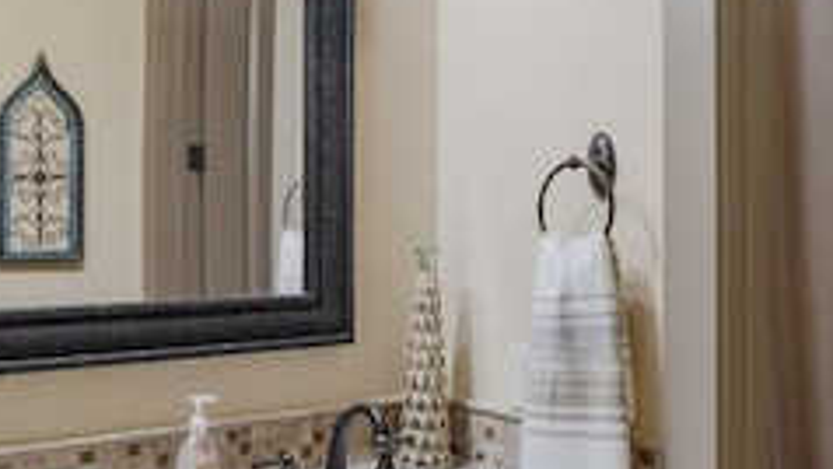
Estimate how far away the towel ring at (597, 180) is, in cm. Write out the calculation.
Opposite edges: (603, 130), (604, 236)
Physical span ≈ 17.8 cm
Span in pixels = sqrt((604 - 603)^2 + (236 - 130)^2) = 106 px
Focal length ≈ 880 px
Distance = focal length * physical span / span in pixels = 880 * 17.8 / 106 = 147.8 cm
